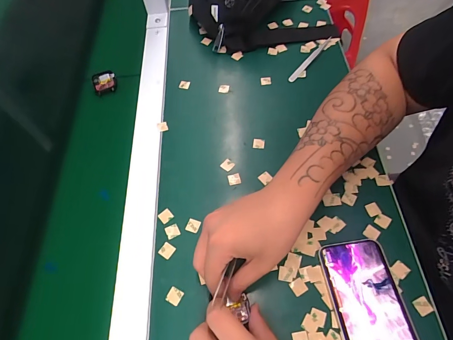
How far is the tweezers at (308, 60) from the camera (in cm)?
50.7
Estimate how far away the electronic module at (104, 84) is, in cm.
50.4
